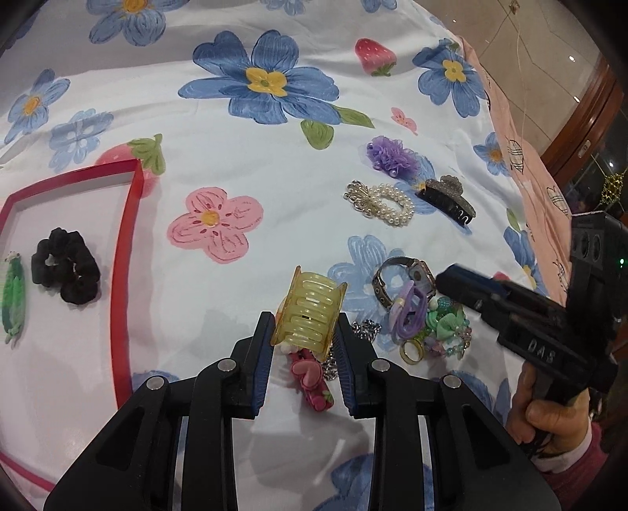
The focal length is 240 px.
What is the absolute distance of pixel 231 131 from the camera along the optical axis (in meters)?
0.257

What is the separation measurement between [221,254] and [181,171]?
0.355 ft

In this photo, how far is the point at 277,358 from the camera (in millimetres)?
156

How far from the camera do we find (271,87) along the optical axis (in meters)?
0.340

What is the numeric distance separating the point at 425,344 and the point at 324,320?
5.19 inches

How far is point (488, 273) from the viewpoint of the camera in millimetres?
273

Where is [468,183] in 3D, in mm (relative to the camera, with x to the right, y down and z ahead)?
(351, -159, 408)

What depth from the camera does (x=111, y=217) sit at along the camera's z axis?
172mm

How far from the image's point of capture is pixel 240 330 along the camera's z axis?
16.0 centimetres

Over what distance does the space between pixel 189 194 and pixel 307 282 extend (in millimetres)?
157

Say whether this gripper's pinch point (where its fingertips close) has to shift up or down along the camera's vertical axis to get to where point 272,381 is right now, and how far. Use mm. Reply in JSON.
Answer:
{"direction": "down", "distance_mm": 47}

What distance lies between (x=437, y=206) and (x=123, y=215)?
1.227 feet

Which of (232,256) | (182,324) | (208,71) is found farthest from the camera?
(208,71)

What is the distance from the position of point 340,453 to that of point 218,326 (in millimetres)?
122

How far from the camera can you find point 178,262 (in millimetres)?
172

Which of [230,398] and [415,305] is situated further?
[415,305]

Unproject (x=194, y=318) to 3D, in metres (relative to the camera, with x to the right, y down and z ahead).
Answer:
(-0.076, 0.042, 0.155)

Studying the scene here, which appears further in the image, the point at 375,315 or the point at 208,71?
the point at 208,71

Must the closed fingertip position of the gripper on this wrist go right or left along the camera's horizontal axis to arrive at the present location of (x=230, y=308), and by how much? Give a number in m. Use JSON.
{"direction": "left", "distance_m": 0.051}

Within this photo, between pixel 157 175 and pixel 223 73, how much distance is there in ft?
0.798

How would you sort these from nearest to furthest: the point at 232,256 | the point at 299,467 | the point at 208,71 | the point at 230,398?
the point at 230,398, the point at 299,467, the point at 232,256, the point at 208,71

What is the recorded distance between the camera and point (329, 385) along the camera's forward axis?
155 millimetres

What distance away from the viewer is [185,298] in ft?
0.526

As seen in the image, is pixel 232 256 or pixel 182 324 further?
pixel 232 256

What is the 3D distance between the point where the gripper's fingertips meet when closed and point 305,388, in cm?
5.0

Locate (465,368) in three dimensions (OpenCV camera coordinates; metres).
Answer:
(0.159, 0.107, 0.180)

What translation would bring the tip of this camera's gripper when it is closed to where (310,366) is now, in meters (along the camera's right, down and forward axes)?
(0.005, 0.035, 0.018)
